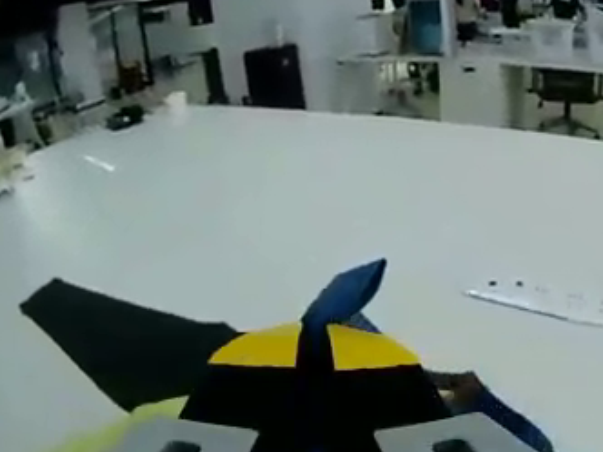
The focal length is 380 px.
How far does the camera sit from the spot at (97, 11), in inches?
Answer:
~199.0 in
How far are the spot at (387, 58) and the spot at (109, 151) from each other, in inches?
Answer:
~71.7 in
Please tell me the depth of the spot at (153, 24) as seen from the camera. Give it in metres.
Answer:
~5.476 m
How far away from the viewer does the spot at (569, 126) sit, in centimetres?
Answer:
~249.0 cm
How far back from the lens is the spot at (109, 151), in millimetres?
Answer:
~1132 mm
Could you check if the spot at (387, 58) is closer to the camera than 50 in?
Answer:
no
